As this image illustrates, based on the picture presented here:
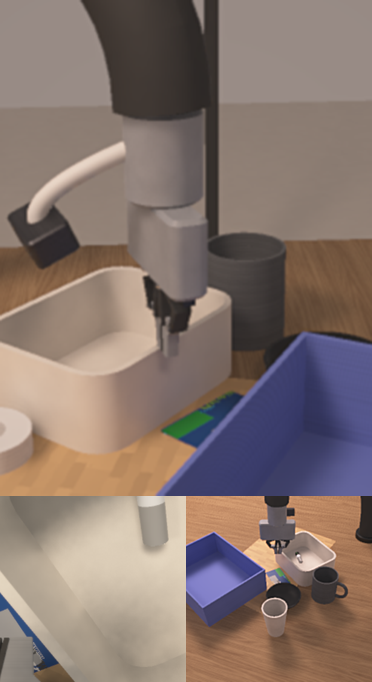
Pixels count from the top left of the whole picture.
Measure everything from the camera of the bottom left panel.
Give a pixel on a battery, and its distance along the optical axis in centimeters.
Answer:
(151, 496), 13.9 centimeters

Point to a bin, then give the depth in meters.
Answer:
(126,598), 0.187 meters

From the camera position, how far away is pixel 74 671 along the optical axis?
12.7cm

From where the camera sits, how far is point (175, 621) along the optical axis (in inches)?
7.89

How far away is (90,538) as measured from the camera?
0.162 m

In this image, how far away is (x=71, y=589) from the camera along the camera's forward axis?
0.179m

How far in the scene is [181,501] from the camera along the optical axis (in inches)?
6.15
